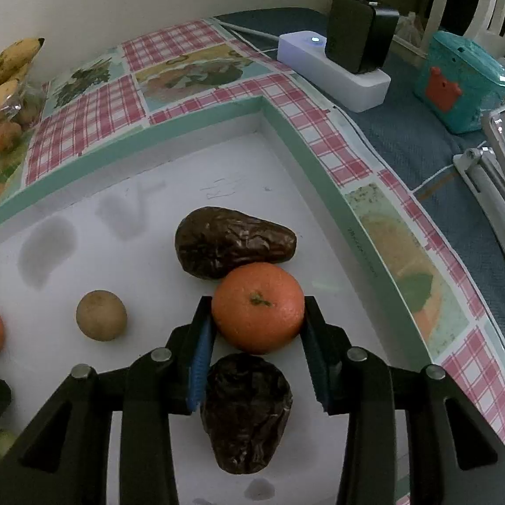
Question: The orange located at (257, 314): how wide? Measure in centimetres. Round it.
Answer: The orange located at (257, 314): about 4 centimetres.

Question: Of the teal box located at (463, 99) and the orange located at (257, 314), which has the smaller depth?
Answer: The orange is in front.

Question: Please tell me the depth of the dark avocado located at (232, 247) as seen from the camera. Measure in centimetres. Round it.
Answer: I'd estimate 12 centimetres.

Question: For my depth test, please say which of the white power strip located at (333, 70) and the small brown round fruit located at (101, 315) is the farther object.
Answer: The white power strip is more distant.

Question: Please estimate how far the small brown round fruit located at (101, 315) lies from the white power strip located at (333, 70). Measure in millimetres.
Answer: Just about 241 millimetres.

